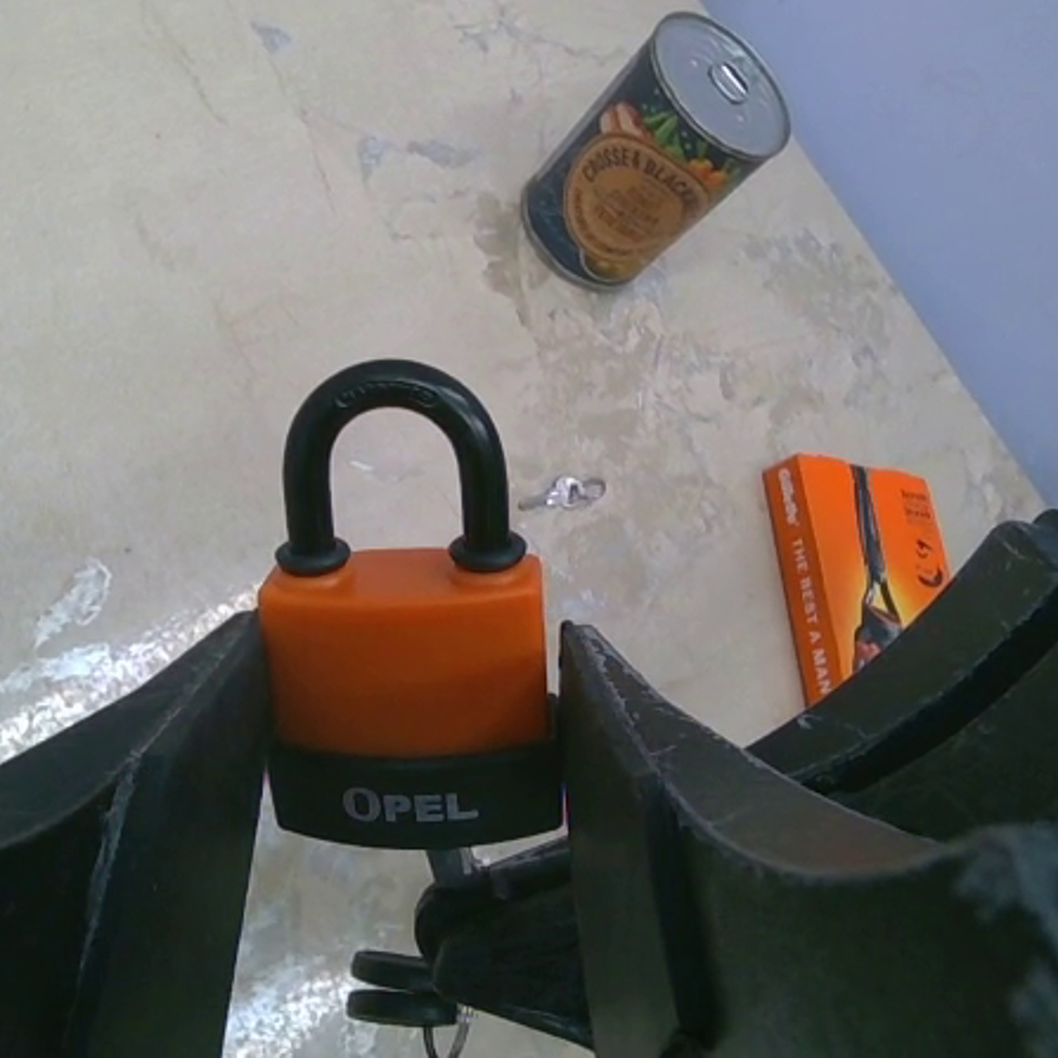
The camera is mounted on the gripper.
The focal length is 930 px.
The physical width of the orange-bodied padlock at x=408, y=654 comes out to 0.041 m.
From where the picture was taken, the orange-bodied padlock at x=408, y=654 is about 0.131 m away.
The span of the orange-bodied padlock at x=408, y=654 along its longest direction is 0.071 m.
